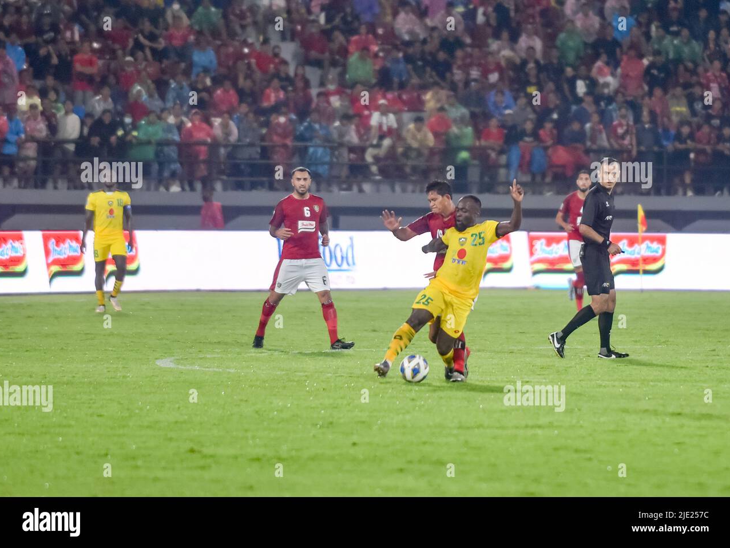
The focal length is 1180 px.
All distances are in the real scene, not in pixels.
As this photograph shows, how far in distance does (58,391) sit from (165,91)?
17.6 meters

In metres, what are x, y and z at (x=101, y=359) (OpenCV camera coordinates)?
(-2.91, 0.94, 13.02)

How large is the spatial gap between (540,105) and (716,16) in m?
6.08

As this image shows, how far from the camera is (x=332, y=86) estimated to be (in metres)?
28.3

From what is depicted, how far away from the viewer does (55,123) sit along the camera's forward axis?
25.5 meters

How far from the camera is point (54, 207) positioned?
26.4m

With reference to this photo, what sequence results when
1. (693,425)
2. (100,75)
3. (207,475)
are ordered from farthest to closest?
(100,75), (693,425), (207,475)

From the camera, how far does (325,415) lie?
909cm

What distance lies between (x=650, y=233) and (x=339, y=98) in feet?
26.5

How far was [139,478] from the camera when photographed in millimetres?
6837

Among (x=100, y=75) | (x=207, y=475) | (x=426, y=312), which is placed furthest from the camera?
(x=100, y=75)

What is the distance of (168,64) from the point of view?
1066 inches

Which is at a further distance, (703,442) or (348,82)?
(348,82)

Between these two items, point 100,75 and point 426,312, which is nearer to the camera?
point 426,312

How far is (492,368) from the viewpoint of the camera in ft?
40.2

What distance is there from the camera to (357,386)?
10.7 m

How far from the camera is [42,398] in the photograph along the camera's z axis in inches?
391

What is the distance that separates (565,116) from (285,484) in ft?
76.8

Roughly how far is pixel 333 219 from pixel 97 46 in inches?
265

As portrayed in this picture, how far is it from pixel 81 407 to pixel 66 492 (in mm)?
3090

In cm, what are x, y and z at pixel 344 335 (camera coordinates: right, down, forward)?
(-28, 84, 1606)

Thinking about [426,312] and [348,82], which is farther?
[348,82]

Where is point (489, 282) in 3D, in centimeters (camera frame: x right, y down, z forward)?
(276, 19, 2608)
